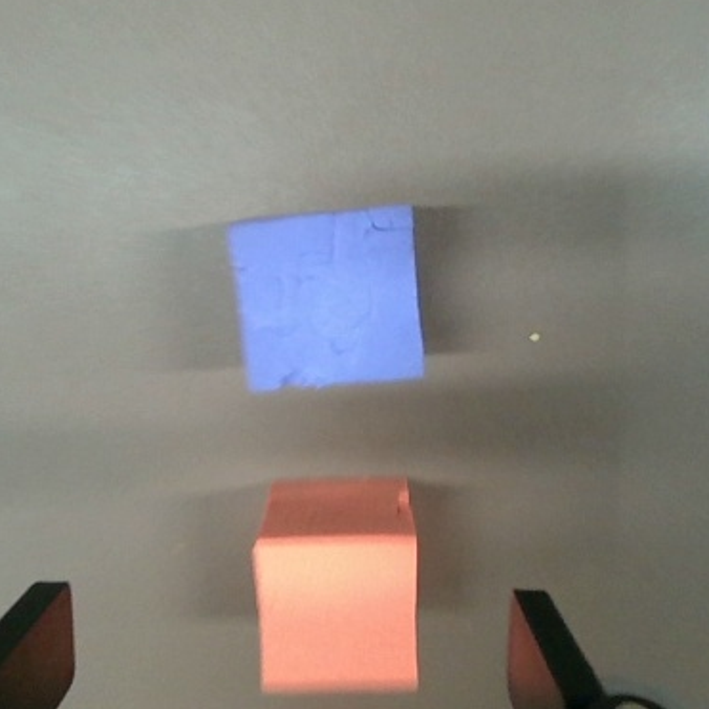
- Depth reading at the purple-blue cube, in cm? Reply in plain English.
- The camera is 24.8 cm from the purple-blue cube.
- I'd like the real length of the orange block at (335, 553), please. (Unit: cm) Reply in plain English.
- close to 8.6 cm
- For a 10 cm opening, is the orange block at (335, 553) narrow enough? Reply YES or NO.
- YES
- Find the depth of the orange block at (335, 553). (Unit: cm) Reply in plain English.
- I'd say 26.6 cm.
- Looking at the picture, what's the actual width of the purple-blue cube, in cm? Reply in plain English.
- 6.0 cm
